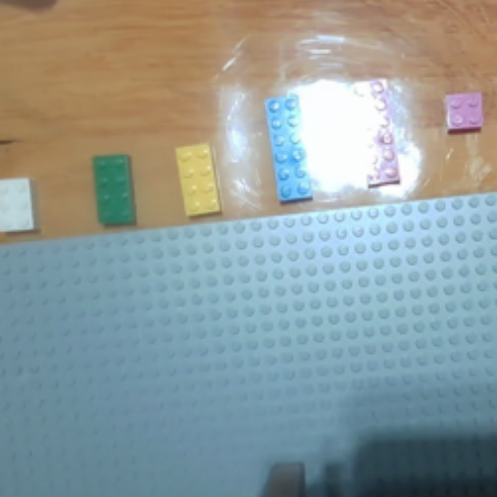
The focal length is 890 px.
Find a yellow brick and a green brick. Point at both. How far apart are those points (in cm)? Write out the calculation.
Yellow brick: pixel (197, 163), depth ~ 41.9 cm
Green brick: pixel (111, 165), depth ~ 41.9 cm
Difference across the image ~ 4.0 cm
Depth difference = 41.9 - 41.9 = 0.0 cm
Straight-line distance = sqrt(difference across the image**2 + depth difference**2) = sqrt(4.0**2 + 0.0**2) = 4.0 cm
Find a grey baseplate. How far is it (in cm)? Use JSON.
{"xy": [450, 349], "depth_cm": 42.5}
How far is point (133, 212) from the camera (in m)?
0.424
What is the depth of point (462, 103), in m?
0.420
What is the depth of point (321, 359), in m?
0.425
